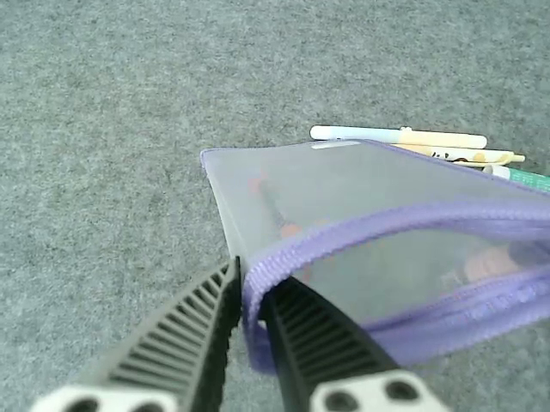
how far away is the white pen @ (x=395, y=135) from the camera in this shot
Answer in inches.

12.2 inches

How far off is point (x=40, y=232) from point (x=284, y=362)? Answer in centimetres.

25.9 centimetres

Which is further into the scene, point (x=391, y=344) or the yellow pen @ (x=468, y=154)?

the yellow pen @ (x=468, y=154)

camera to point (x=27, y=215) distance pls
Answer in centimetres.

28.5 centimetres

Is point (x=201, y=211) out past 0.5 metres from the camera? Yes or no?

no

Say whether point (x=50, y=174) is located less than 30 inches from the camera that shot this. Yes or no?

yes

